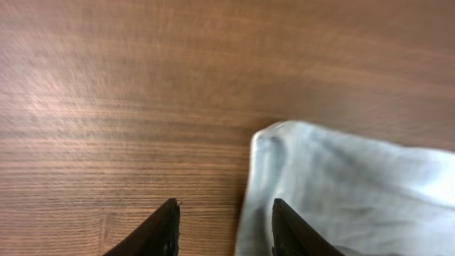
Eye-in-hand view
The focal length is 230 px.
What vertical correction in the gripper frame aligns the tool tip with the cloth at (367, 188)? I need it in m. down by 0.046 m
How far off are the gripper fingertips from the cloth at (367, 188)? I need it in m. around 0.134 m
